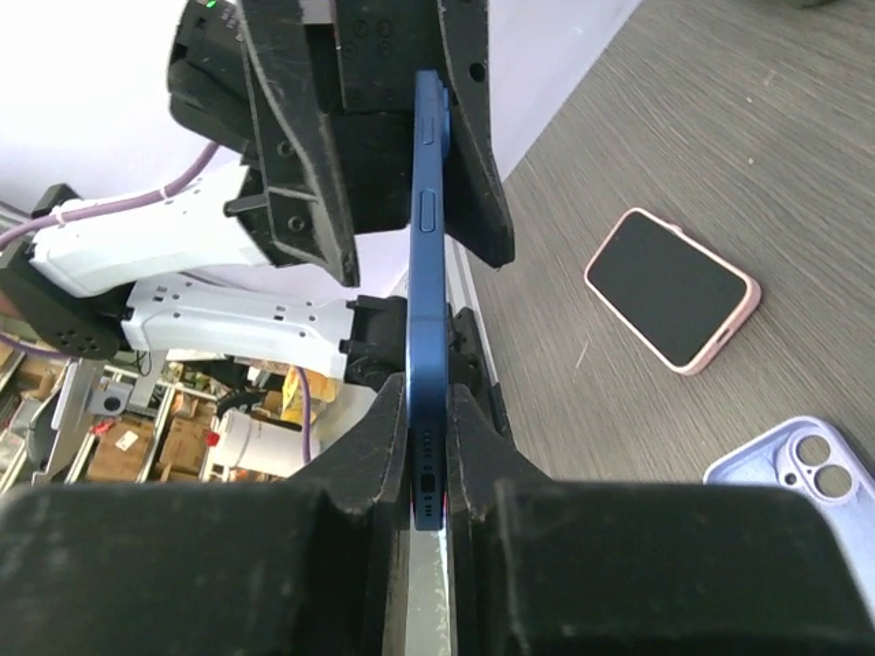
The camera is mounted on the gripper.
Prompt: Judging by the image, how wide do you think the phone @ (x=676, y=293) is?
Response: 8 centimetres

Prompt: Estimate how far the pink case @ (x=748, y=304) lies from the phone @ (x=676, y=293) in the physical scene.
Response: 5 centimetres

